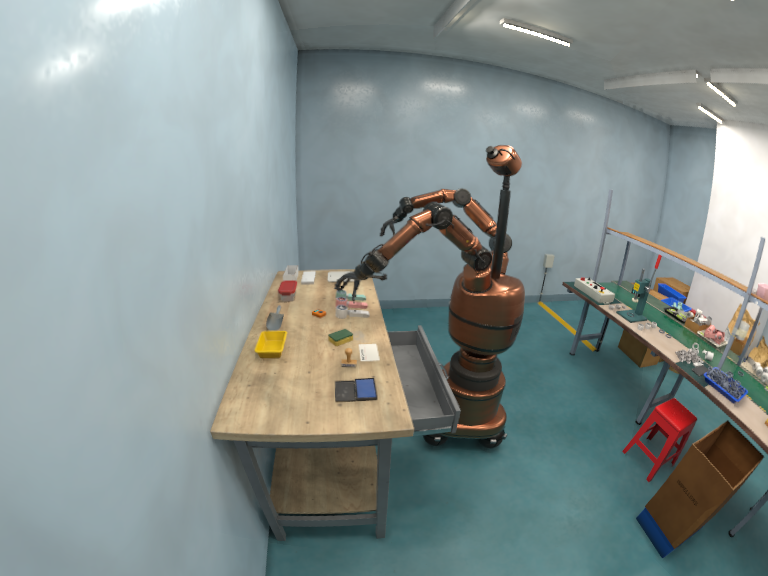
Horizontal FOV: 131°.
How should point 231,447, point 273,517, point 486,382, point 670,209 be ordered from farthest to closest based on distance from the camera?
point 670,209 > point 486,382 > point 273,517 > point 231,447

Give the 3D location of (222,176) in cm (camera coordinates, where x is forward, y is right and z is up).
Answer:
(109.6, -59.7, 41.2)

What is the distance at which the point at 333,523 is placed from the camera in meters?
1.261

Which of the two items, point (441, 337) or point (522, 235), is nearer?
point (441, 337)

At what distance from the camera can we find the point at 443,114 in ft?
10.101

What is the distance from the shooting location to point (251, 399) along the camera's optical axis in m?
1.059

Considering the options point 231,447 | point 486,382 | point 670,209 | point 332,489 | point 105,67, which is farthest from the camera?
point 670,209

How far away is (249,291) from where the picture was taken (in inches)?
59.61

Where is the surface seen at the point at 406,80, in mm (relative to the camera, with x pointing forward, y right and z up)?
(2902, 224, 2068)

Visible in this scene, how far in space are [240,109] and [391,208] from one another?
2.289 m

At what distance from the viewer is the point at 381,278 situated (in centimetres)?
133.8

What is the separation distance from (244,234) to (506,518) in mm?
1973

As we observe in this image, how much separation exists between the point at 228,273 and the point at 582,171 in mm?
4053

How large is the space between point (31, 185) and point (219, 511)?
40.96 inches

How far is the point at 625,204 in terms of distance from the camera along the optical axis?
3720 millimetres

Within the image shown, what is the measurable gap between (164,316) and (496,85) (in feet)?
11.977

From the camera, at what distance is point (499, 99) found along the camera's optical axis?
10.051ft

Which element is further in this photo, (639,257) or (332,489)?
(639,257)

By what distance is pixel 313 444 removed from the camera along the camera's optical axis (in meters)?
1.031

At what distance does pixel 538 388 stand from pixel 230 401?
7.715 ft

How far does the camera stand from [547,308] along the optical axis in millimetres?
3874

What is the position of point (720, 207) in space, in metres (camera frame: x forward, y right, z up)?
(2.408, 3.910, 0.935)

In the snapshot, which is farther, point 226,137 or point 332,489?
point 332,489
